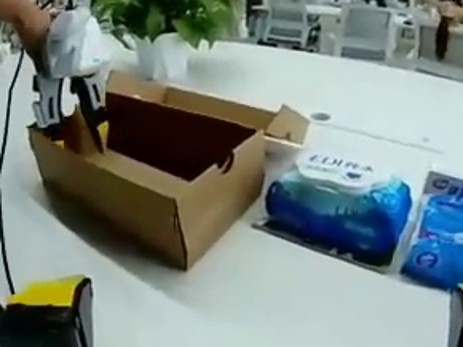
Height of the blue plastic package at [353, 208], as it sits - 2.8 in.
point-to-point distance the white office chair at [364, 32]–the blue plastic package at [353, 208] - 105.0 in.
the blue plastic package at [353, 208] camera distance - 12.6 in.
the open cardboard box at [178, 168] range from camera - 18.0 in.
